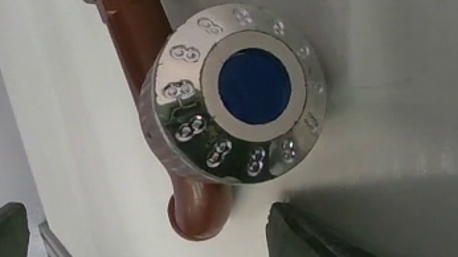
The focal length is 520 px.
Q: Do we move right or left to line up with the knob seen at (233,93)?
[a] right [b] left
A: [a]
